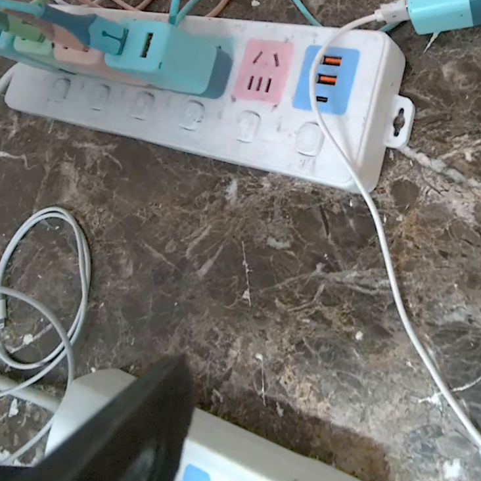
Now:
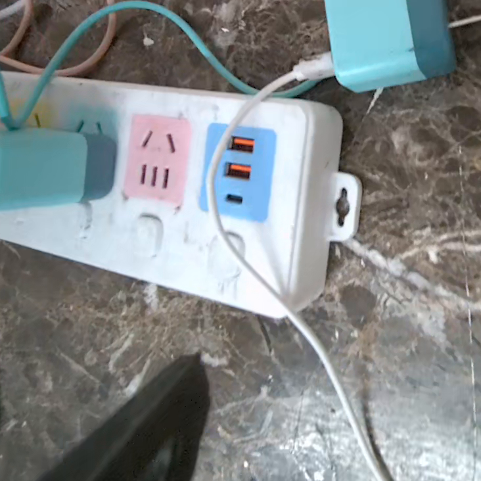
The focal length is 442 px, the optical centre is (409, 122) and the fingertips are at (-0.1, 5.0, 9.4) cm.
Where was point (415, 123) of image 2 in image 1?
[461, 58]
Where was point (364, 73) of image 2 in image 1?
[430, 10]
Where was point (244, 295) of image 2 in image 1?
[321, 168]
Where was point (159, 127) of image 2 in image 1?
[268, 48]
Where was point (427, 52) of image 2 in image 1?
out of view
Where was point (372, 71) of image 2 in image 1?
[435, 9]
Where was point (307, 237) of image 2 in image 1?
[374, 128]
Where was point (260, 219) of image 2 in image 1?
[340, 113]
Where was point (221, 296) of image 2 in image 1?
[301, 170]
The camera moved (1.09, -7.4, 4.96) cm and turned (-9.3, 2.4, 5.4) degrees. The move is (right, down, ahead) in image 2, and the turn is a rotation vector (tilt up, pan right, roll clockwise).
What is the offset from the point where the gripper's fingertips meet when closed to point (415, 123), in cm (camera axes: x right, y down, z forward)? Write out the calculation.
Match in image 1: (461, 58)
Lens distortion: small
Corrected for the turn = (461, 58) rotated by (9.3, -2.4, -5.4) degrees = (434, -21)
Parallax in y = -21 - 123 = -144 px
Pixels from centre = -21 - 122 = -143 px
Depth = (focal length * move down - pixels from centre * move ahead) / parallax = (442 * (-7.4) - (-143) * 4.96) / (-144) = (-3270.8 - (-709.28)) / (-144) = -2561.52 / (-144) = 17.8 cm
Right of the camera = (x - centre x) * depth / focal length = (415 - 409) * 17.8 / 442 = 0.2 cm
Down from the camera = (y - centre y) * depth / focal length = (123 - 122) * 17.8 / 442 = 0.0 cm
Offset = (right, down, depth) - fingertips = (0.2, 0.0, 17.8) - (-0.1, 5.0, 9.4) = (0.3, -5.0, 8.4) cm
Would the fingertips close on that exact spot? no
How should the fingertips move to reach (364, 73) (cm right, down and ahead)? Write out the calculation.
Match in image 1: (430, 10)
Lens distortion: small
Corrected for the turn = (430, 10) rotated by (9.3, -2.4, -5.4) degrees = (397, -71)
Parallax in y = -71 - 73 = -144 px
Pixels from centre = -71 - 122 = -193 px
Depth = (focal length * move down - pixels from centre * move ahead) / parallax = (442 * (-7.4) - (-193) * 4.96) / (-144) = (-3270.8 - (-957.28)) / (-144) = -2313.52 / (-144) = 16.1 cm
Right of the camera = (x - centre x) * depth / focal length = (364 - 409) * 16.1 / 442 = -1.6 cm
Down from the camera = (y - centre y) * depth / focal length = (73 - 122) * 16.1 / 442 = -1.8 cm
Offset = (right, down, depth) - fingertips = (-1.6, -1.8, 16.1) - (-0.1, 5.0, 9.4) = (-1.5, -6.8, 6.7) cm
Would the fingertips close on that exact spot? no
